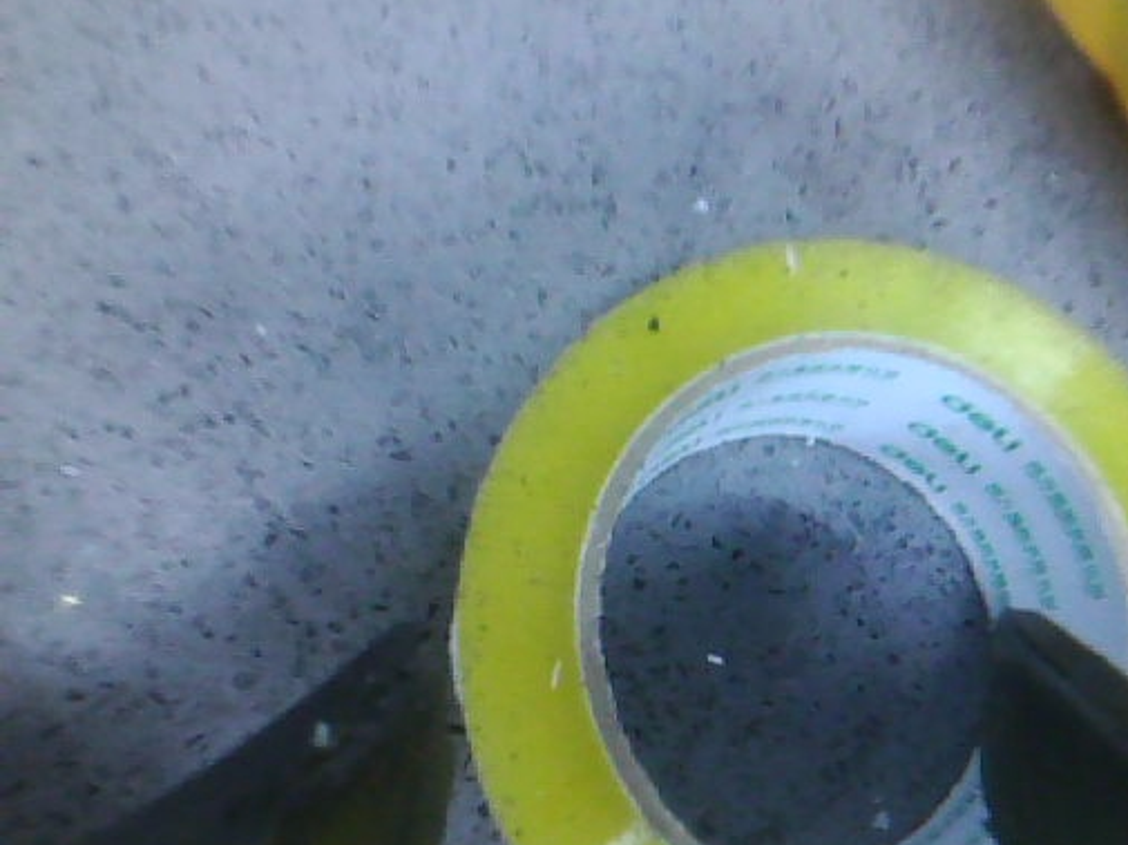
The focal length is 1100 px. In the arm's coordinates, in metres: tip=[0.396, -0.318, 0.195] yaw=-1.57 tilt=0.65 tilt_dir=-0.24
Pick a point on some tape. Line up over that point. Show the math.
Tape: pixel (901, 356)
Spot straight below the gripper: (623, 744)
Offset right in the picture ≈ 0.032 m
Offset up in the picture ≈ 0.055 m
Picture right, in the arm's axes = (cos(yaw), sin(yaw)) = (cos(-1.57), sin(-1.57)) = (0.001, -1.000)
Picture up, in the arm's axes = (-sin(yaw), cos(yaw)) = (1.000, 0.001)
Move = offset right × picture right + offset up × picture up = 0.032 × (0.001, -1.000) + 0.055 × (1.000, 0.001) = (0.055, -0.032) m
Goal = tip + move = (0.396, -0.318) + (0.055, -0.032) = (0.451, -0.350) m
Distance to move = √(0.055² + (-0.032)²) = 0.064 m
Lined up to begin with (within 0.02 m)? 0.064 ≥ 0.02, so no
